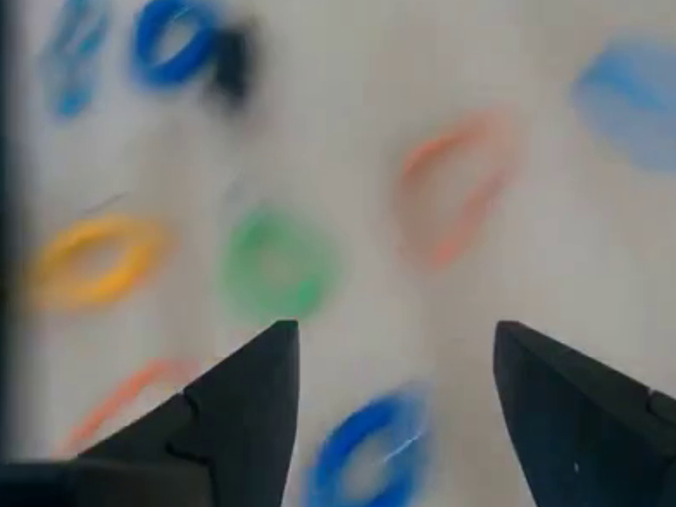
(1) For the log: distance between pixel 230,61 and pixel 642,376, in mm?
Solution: 244
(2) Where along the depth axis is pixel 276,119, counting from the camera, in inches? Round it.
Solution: 11
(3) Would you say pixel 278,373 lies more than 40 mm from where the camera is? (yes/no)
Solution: yes
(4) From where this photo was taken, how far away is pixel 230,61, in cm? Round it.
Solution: 29
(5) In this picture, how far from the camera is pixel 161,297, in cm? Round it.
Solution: 27
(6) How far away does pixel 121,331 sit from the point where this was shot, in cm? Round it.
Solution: 27
